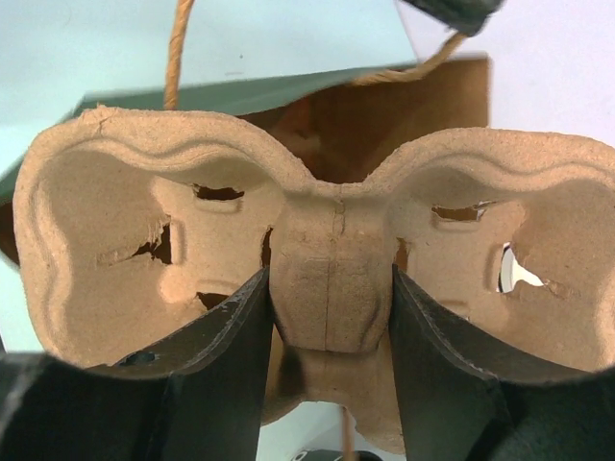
The cup carrier located at (107, 215) is at a depth of 6.3 inches.
The depth of the spot at (167, 36) is 21.0 inches.
Of the spot at (195, 236) and the spot at (418, 163), the camera is farther from the spot at (195, 236).
The difference in camera distance, the spot at (435, 188) minus the spot at (556, 144), is 0.8 inches.
